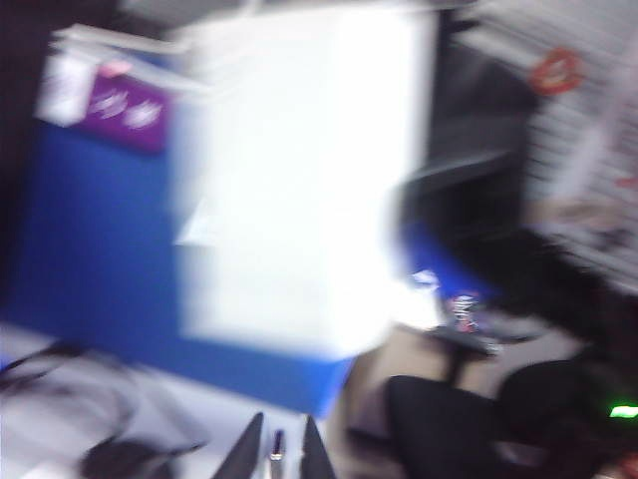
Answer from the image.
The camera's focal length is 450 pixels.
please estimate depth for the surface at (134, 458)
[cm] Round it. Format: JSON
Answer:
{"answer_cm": 51}
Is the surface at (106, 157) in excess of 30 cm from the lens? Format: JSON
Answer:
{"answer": true}
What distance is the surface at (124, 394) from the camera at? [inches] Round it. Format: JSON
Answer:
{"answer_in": 27}
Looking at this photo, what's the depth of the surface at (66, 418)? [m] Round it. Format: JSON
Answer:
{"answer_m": 0.57}
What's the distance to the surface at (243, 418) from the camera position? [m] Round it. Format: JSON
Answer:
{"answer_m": 0.71}
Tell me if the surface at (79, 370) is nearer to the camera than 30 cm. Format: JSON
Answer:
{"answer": false}
